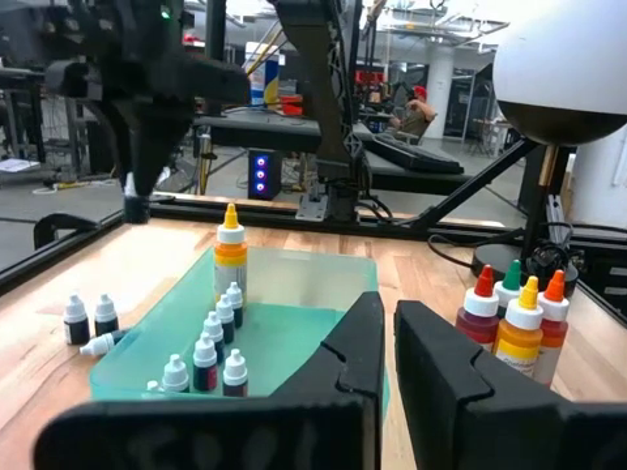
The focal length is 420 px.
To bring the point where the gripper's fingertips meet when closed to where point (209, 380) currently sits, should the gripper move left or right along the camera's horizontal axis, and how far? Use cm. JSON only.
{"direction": "left", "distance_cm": 11.4}

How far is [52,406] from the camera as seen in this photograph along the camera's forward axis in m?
0.391

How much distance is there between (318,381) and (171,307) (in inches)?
17.68

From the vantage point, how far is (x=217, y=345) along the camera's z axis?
0.442 m

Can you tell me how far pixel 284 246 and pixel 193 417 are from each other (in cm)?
82.7

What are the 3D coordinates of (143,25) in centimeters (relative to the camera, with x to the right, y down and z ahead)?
(-11.6, -14.4, 30.3)

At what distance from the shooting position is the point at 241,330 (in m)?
0.536

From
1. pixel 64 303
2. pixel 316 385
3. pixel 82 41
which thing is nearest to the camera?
pixel 316 385

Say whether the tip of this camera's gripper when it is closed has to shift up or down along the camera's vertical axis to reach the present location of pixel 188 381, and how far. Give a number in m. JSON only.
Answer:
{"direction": "down", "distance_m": 0.111}

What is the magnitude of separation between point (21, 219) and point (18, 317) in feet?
8.421

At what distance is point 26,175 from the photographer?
350.0 centimetres

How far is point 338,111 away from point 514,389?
644mm

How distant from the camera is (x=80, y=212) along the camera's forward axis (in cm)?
288.9

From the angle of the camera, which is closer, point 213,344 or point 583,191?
point 213,344

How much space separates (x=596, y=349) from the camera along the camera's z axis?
21.56 inches

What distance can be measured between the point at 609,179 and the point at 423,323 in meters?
4.044

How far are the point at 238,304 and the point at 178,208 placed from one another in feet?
1.694

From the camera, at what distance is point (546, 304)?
35.4 centimetres

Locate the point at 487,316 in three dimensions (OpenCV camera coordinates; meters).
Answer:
(0.149, 0.070, 0.347)

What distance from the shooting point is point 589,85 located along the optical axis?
58.0 cm

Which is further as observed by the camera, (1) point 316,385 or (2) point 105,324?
(2) point 105,324

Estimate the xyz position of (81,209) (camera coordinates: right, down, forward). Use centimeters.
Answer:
(-150.7, -16.6, 291.6)

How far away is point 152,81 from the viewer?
0.323m

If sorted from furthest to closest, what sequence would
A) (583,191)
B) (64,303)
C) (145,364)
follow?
1. (583,191)
2. (64,303)
3. (145,364)

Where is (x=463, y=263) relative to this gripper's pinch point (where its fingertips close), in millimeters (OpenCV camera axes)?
(277, 36, 709)

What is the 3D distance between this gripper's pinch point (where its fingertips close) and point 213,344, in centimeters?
32.5

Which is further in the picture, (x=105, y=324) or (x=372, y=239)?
(x=372, y=239)
